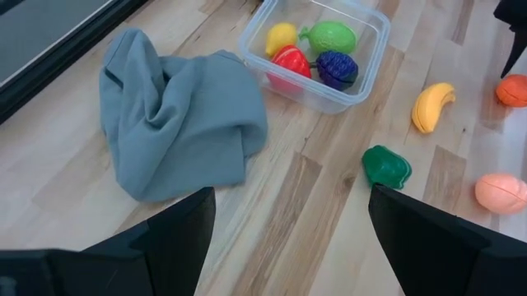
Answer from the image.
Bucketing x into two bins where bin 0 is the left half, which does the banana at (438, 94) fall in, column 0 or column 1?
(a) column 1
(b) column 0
a
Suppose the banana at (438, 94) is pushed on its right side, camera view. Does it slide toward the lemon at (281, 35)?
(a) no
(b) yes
b
